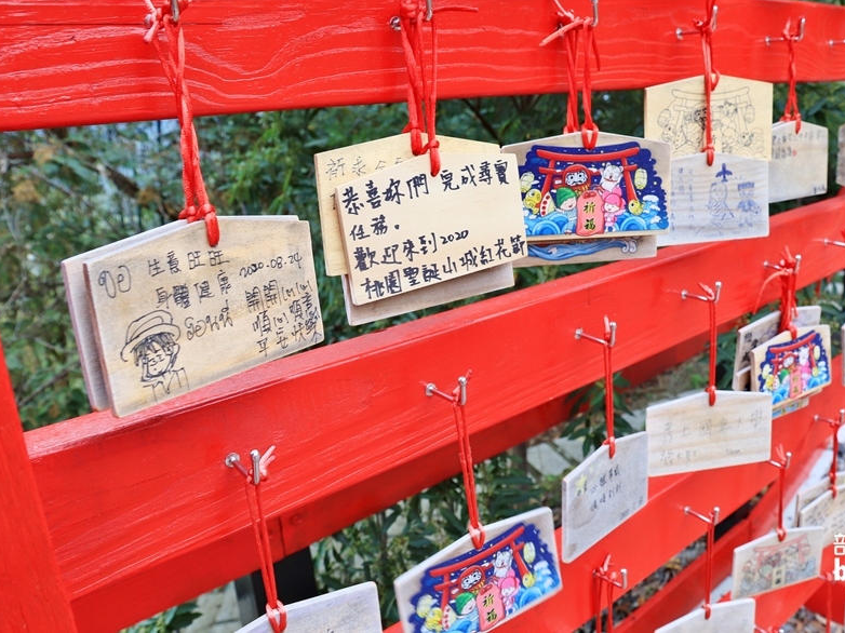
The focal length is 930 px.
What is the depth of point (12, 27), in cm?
38.8
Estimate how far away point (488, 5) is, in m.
0.552
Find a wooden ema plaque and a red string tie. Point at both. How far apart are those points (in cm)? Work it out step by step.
Wooden ema plaque: pixel (200, 305), depth ≈ 41.9 cm
Red string tie: pixel (180, 102), depth ≈ 41.3 cm
Offset in the image plane ≈ 9.0 cm
Depth offset = 41.9 - 41.3 = 0.6 cm
Total distance = sqrt(offset in the image plane^2 + depth offset^2) = sqrt(9.0^2 + 0.6^2) = 9.0 cm
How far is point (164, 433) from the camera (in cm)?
46.5
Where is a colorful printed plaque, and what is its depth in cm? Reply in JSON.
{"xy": [593, 187], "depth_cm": 59.0}
